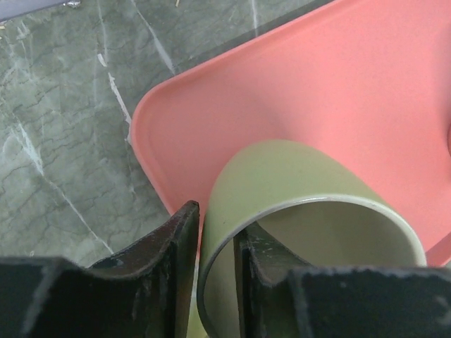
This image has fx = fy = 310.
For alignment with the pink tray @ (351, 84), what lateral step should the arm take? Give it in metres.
right by 0.100

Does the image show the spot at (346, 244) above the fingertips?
no

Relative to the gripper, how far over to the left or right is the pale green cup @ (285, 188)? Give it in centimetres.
right by 2.6

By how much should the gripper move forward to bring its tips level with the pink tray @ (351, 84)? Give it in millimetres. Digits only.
118

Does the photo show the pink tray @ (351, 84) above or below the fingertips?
above

